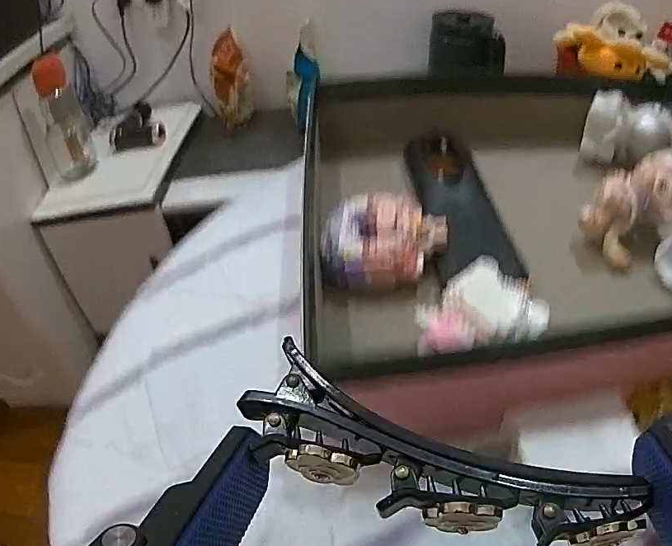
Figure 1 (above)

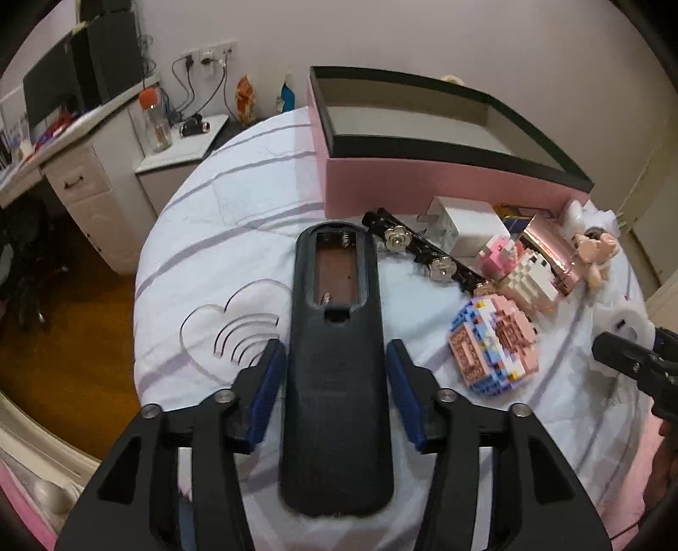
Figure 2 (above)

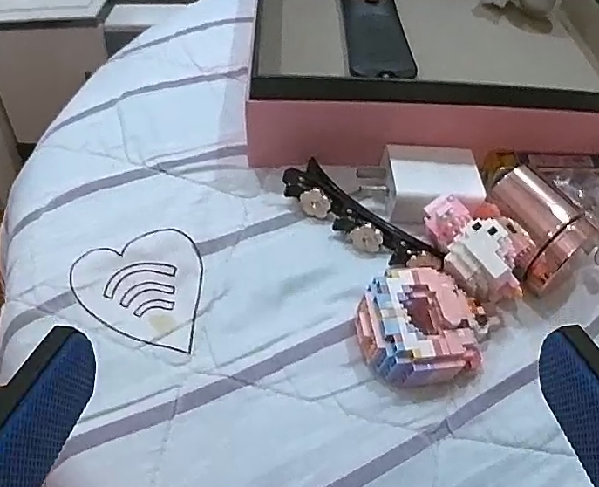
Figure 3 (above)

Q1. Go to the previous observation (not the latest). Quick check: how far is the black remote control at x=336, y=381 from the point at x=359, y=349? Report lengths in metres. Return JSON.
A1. {"answer_m": 0.016}

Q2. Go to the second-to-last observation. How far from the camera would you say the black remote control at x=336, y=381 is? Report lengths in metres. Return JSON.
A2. {"answer_m": 0.096}

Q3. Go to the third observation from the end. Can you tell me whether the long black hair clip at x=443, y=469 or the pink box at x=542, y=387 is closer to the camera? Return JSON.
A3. {"answer": "long black hair clip"}

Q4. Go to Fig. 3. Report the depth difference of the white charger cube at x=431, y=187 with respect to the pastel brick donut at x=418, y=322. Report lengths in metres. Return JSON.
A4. {"answer_m": 0.043}

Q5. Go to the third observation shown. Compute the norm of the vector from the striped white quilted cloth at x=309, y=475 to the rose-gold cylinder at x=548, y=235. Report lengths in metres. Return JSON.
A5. {"answer_m": 0.146}

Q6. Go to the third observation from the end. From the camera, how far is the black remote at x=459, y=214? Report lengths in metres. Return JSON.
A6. {"answer_m": 0.272}

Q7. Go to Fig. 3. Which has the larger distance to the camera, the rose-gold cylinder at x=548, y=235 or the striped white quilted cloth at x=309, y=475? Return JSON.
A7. {"answer": "rose-gold cylinder"}

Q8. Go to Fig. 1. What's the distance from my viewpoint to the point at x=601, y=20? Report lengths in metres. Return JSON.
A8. {"answer_m": 0.791}

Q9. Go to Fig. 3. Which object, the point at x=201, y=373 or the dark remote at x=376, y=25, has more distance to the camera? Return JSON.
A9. {"answer": "dark remote at x=376, y=25"}

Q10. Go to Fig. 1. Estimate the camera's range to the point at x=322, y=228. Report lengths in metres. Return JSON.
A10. {"answer_m": 0.283}

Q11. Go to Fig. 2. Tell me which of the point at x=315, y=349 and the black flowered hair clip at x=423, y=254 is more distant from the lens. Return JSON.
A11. {"answer": "black flowered hair clip at x=423, y=254"}

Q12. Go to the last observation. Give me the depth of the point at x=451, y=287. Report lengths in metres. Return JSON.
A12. {"answer_m": 0.229}

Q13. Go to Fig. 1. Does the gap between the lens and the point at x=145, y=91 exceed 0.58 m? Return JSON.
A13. {"answer": true}

